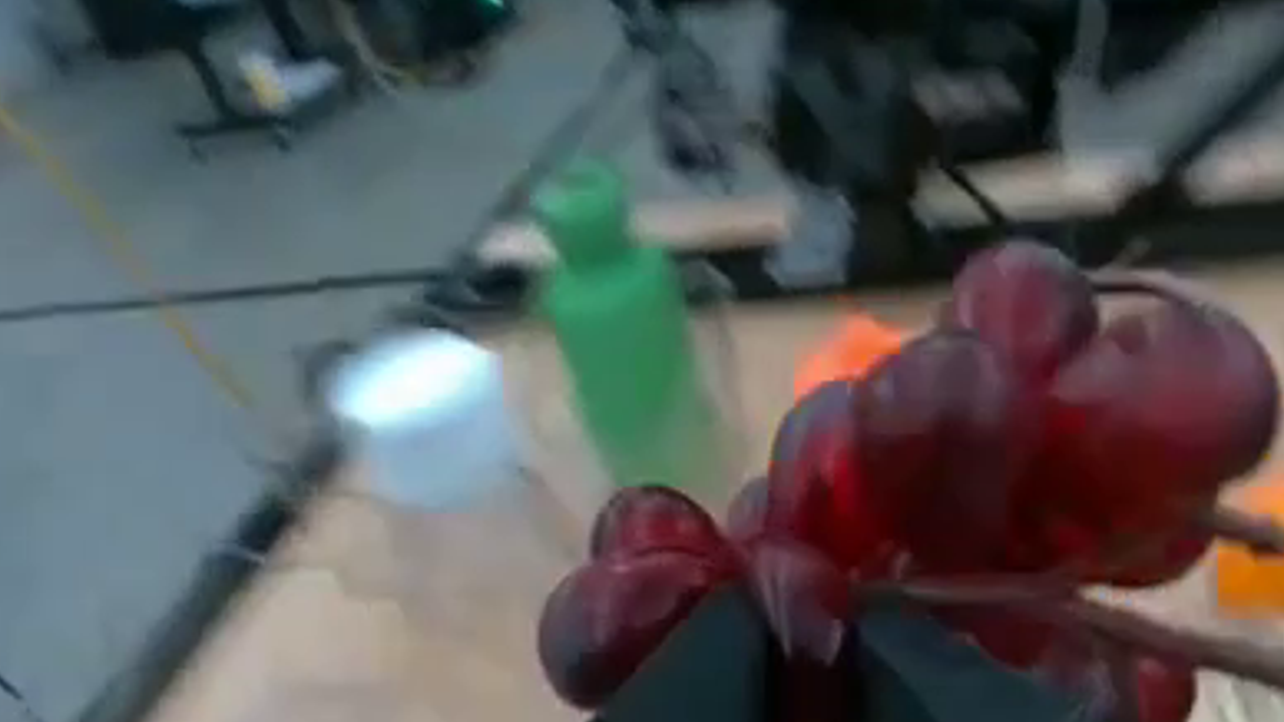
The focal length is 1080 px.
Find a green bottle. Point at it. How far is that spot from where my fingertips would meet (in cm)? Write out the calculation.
Where the fingertips would meet: at (796, 621), depth ≈ 11.0 cm
Green bottle: at (610, 293), depth ≈ 54.4 cm
Forward = object depth − fingertip depth = 54.4 − 11.0 = 43.4 cm
Right of the fingertips ≈ -5.4 cm
Down from the fingertips ≈ -9.0 cm
Straight-line distance = √(forward² + right² + down²) = √(43.4² + (-5.4)² + (-9.0)²) = 44.7 cm
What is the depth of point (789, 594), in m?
0.106
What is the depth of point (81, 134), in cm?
507.5
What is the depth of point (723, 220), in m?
0.889
